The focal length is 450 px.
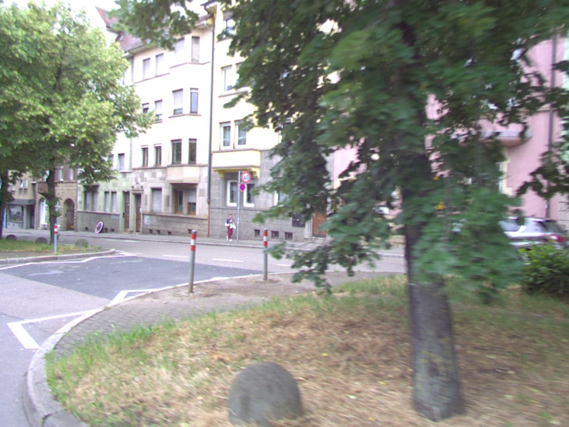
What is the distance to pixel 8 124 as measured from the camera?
627 inches

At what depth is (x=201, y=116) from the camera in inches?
1133

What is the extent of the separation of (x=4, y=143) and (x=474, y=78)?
2002cm

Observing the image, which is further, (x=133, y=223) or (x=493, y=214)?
(x=133, y=223)

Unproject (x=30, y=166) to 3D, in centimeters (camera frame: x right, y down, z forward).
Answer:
(-1202, -216, 2126)

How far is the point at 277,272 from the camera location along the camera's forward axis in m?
11.5

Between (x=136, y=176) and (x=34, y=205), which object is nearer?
(x=136, y=176)

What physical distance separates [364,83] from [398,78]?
21cm

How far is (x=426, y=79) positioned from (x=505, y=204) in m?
0.95

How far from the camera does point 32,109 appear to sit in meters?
16.1

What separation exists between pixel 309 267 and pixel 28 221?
46.7 m

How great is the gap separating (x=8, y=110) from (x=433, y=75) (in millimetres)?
20815

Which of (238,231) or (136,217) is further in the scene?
(136,217)

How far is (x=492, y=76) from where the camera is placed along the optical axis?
97.8 inches

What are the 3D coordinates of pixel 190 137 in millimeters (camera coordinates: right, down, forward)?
(-6068, -4725, 28797)

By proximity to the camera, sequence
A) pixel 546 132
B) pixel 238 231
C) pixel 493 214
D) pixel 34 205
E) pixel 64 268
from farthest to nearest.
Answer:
pixel 34 205 → pixel 238 231 → pixel 546 132 → pixel 64 268 → pixel 493 214

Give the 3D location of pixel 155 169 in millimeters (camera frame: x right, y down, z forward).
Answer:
(-9382, -3107, 32662)

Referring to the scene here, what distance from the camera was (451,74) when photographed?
2.71 metres

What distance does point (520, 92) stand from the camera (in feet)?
8.95

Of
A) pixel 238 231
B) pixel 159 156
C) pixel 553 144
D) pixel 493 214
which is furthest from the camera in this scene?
pixel 159 156

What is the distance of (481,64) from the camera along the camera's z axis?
2644mm

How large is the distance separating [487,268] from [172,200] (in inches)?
936

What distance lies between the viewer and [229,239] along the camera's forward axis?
994 inches
